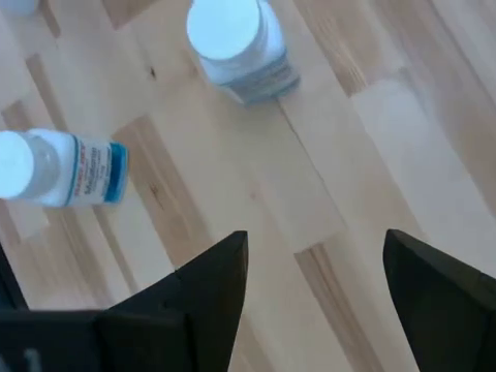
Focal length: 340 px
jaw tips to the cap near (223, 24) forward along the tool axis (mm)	89
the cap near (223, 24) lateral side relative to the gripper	left
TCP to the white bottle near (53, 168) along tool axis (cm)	9.7
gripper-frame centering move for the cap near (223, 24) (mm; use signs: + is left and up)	[43, 74]
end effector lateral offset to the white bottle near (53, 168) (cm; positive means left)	15.3
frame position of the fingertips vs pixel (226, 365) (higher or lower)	higher
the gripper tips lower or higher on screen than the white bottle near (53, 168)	lower
